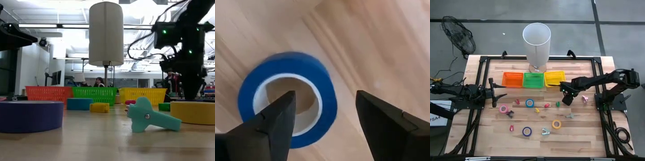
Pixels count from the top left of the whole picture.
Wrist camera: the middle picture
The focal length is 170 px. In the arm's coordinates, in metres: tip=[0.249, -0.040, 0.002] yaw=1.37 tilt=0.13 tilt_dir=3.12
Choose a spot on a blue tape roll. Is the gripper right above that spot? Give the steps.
Blue tape roll: at (326, 99)
Spot straight below the gripper: (329, 96)
Offset right in the image ≈ -0.003 m
Offset up in the image ≈ 0.000 m
Image right, in the arm's axes = (cos(yaw), sin(yaw)) = (cos(1.37), sin(1.37)) = (0.199, 0.980)
Image up, in the arm's axes = (-sin(yaw), cos(yaw)) = (-0.980, 0.199)
Move = offset right × image right + offset up × image up = -0.003 × (0.199, 0.980) + 0.000 × (-0.980, 0.199) = (-0.001, -0.003) m
Target = tip + move = (0.249, -0.040) + (-0.001, -0.003) = (0.248, -0.043) m
Length of the move = √((-0.001)² + (-0.003)²) = 0.003 m
Lined up (within 0.02 m)? 0.003 < 0.02, so yes
